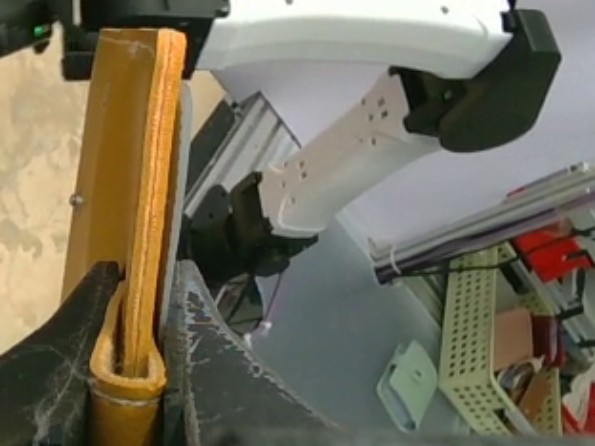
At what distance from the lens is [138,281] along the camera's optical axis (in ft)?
0.340

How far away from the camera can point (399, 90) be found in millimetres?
537

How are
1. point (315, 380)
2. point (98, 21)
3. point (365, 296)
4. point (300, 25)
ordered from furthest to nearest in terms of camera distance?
point (365, 296), point (315, 380), point (300, 25), point (98, 21)

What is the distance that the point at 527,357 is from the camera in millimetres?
1163

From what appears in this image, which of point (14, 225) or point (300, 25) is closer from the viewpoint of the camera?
point (300, 25)

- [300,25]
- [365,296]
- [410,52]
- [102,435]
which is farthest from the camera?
[365,296]

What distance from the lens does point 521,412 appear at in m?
1.113

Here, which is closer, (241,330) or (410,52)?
(410,52)

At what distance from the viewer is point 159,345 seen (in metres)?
0.101

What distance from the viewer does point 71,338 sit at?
0.099 metres

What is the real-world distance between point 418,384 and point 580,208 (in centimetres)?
30.3

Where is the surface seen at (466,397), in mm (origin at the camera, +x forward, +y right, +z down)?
(1069, 223, 233)

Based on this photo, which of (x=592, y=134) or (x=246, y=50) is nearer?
(x=246, y=50)

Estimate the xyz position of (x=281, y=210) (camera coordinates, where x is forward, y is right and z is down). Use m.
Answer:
(0.673, -0.016, -0.012)

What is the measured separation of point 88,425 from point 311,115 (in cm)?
96.2

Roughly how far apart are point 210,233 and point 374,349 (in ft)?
1.147

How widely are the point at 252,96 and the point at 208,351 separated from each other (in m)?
0.933

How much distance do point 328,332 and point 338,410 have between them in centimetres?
9.3

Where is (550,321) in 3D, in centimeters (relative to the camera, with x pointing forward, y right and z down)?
(123.1, 38.5, 14.8)

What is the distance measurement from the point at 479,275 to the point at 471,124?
73.6cm

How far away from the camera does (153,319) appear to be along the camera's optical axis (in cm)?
10.6

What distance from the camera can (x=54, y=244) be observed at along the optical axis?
0.655m

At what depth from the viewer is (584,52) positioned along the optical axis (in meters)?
0.854
